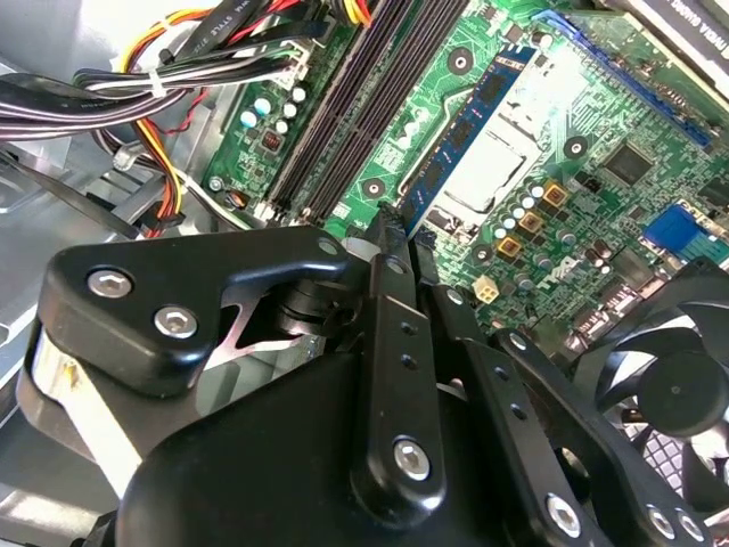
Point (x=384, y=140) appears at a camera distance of 229 mm.
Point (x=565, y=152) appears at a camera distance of 230 mm.
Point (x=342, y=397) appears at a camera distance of 77 mm.
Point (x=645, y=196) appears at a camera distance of 242 mm.
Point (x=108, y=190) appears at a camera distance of 251 mm.
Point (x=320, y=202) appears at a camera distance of 244 mm.
